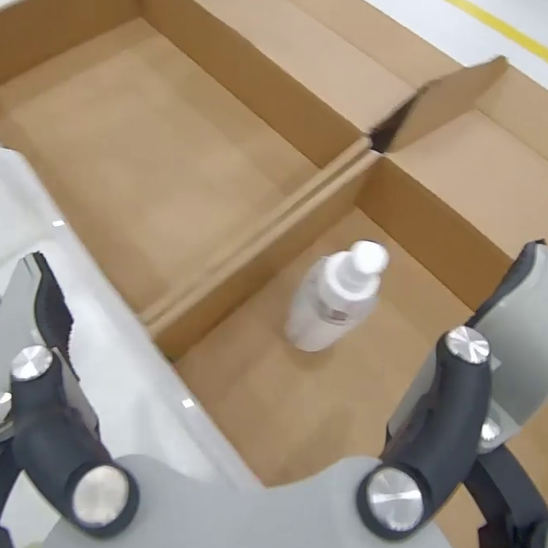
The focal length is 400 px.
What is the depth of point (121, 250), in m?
0.31
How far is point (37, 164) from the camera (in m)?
0.34
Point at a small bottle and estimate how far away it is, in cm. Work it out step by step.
Position in the image: (335, 296)
Edge pixels: (307, 274), (366, 315)
Apparent size = sqrt((366 - 307)^2 + (315 - 274)^2) = 72 px
True size: about 3.8 cm
Depth = focal length * true size / apparent size = 400 * 3.8 / 72 = 21.1 cm
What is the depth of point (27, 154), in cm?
34.8
